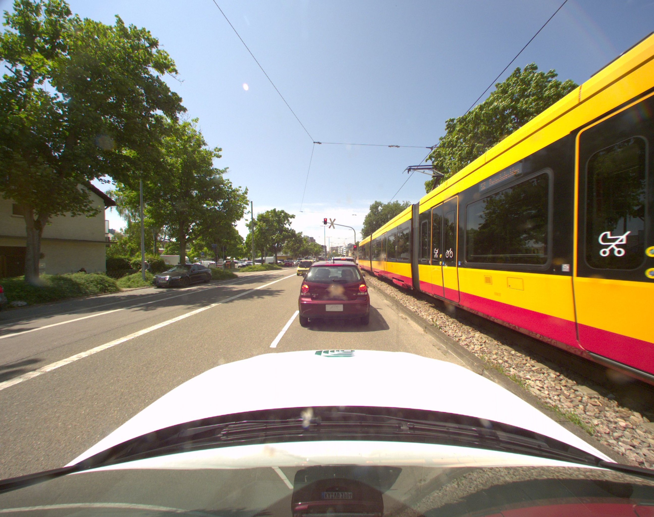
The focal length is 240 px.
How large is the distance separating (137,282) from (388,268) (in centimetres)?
1548

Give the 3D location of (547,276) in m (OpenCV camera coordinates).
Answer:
(2.68, 0.23, 3.03)

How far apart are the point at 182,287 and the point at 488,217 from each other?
1670 cm

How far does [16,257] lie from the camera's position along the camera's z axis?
599 inches

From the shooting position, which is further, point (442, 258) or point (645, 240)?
point (442, 258)

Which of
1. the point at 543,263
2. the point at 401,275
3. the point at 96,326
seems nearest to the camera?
the point at 543,263

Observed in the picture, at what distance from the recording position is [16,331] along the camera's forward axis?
233 inches

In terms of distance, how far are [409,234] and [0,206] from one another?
2339cm

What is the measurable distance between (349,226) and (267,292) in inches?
801

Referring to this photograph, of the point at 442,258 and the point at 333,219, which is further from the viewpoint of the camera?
the point at 333,219

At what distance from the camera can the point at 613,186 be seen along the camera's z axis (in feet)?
7.57

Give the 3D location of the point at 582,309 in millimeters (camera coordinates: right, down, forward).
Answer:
(2695, 555, 2632)

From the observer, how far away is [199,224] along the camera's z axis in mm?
21049

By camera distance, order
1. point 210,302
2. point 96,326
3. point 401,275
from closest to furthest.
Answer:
point 96,326 → point 210,302 → point 401,275

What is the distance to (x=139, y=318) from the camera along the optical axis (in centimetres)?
648

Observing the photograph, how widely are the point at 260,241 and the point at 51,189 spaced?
31276 millimetres

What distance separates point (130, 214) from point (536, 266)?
33054 mm

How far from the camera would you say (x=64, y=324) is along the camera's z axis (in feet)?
20.9

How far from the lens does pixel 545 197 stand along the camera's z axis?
315 centimetres

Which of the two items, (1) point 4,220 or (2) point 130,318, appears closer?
(2) point 130,318

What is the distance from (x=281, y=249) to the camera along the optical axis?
53.7 meters

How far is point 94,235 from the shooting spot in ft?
64.1

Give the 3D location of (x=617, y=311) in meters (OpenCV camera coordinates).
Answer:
(2.68, 0.50, 2.29)
